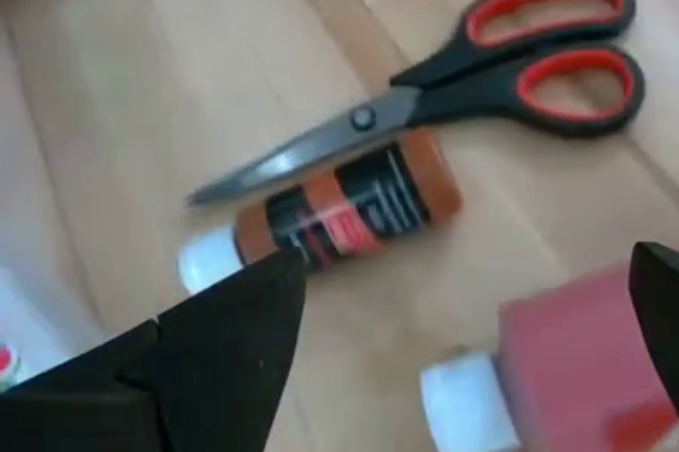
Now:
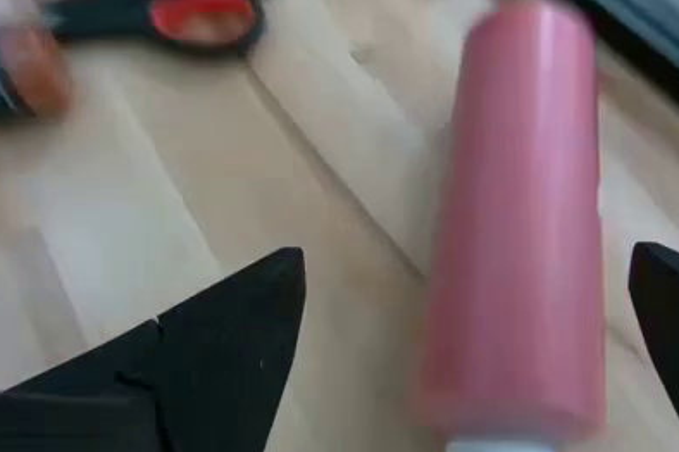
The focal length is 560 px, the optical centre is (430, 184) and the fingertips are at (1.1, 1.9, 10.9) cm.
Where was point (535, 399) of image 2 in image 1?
out of view
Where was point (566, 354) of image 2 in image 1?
out of view
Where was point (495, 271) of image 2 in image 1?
out of view
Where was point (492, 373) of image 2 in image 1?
out of view
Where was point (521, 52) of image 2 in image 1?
out of view
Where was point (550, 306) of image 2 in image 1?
out of view
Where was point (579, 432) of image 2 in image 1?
out of view
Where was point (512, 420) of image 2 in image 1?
out of view
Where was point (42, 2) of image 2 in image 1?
[388, 76]
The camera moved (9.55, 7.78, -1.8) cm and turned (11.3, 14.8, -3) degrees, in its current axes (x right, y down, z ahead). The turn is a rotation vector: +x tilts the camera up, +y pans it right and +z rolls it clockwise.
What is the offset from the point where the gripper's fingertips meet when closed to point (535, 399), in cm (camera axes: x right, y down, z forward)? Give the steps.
In image 1: out of view, so can't triangulate
Estimated depth ≈ 12.5 cm
Right of the camera = (x - centre x) × depth / focal length = (535 - 430) × 12.5 / 560 = 2.3 cm
Down from the camera = (y - centre y) × depth / focal length = (399 - 184) × 12.5 / 560 = 4.8 cm
From the fingertips = (right, down, depth) - fingertips = (2.3, 4.8, 12.5) - (1.1, 1.9, 10.9) = (1.2, 2.9, 1.6) cm
Between the fingers? no
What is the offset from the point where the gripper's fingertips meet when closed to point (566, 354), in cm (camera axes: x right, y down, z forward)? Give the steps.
In image 1: out of view, so can't triangulate
Estimated depth ≈ 13.1 cm
Right of the camera = (x - centre x) × depth / focal length = (566 - 430) × 13.1 / 560 = 3.2 cm
Down from the camera = (y - centre y) × depth / focal length = (354 - 184) × 13.1 / 560 = 4.0 cm
From the fingertips = (right, down, depth) - fingertips = (3.2, 4.0, 13.1) - (1.1, 1.9, 10.9) = (2.1, 2.1, 2.2) cm
Between the fingers? no
